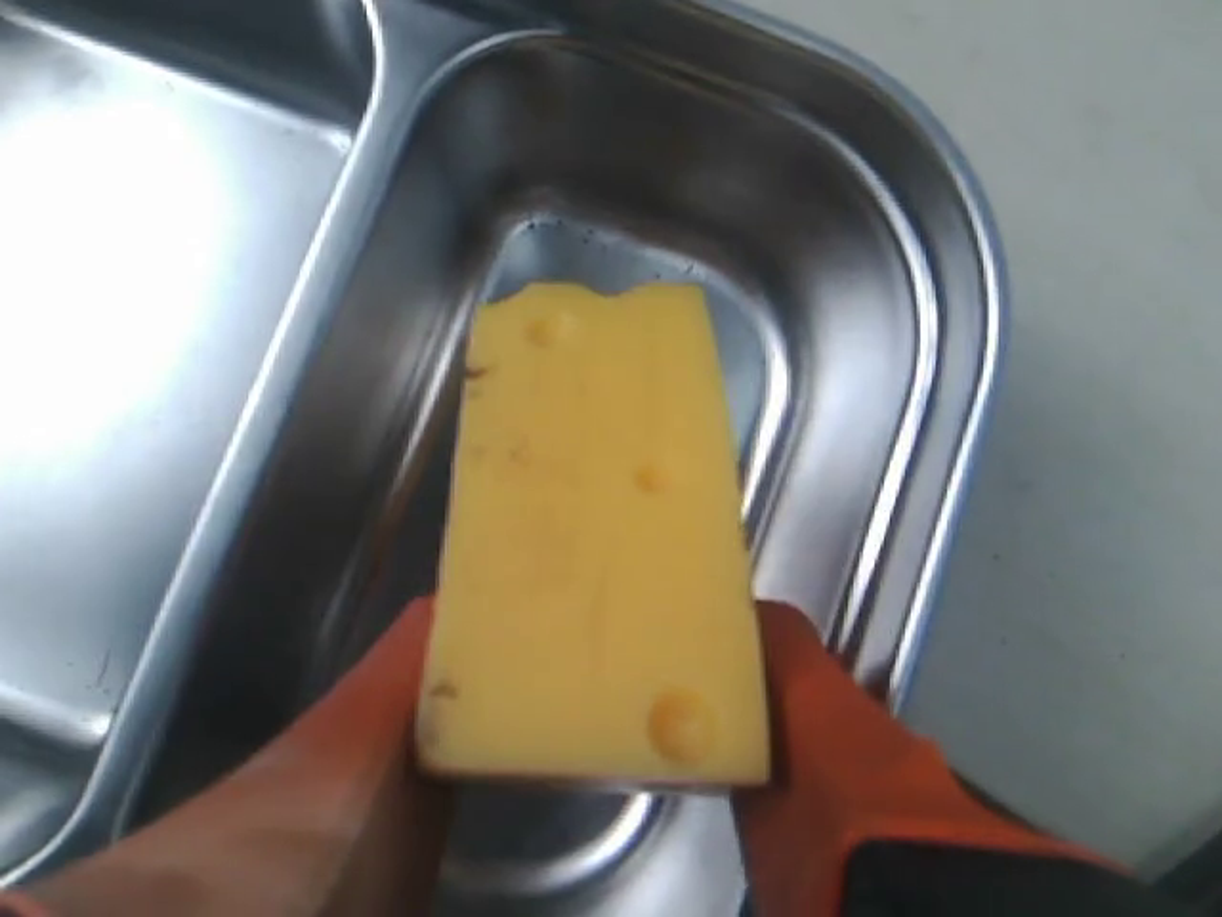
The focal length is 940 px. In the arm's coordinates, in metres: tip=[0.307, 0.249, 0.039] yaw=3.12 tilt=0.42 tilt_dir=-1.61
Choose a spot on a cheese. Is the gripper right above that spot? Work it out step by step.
Cheese: pixel (596, 535)
Spot straight below the gripper: (603, 700)
Gap right in the image ≈ -0.001 m
Gap up in the image ≈ 0.021 m
Image right, in the arm's axes = (cos(yaw), sin(yaw)) = (cos(3.12), sin(3.12)) = (-1.000, 0.022)
Image up, in the arm's axes = (-sin(yaw), cos(yaw)) = (-0.022, -1.000)
Move = gap right * image right + gap up * image up = -0.001 * (-1.000, 0.022) + 0.021 * (-0.022, -1.000) = (0.001, -0.021) m
Target = tip + move = (0.307, 0.249) + (0.001, -0.021) = (0.308, 0.228) m
Distance to move = sqrt(0.001^2 + (-0.021)^2) = 0.021 m
Lined up (within 0.02 m)? 0.021 >= 0.02, so no
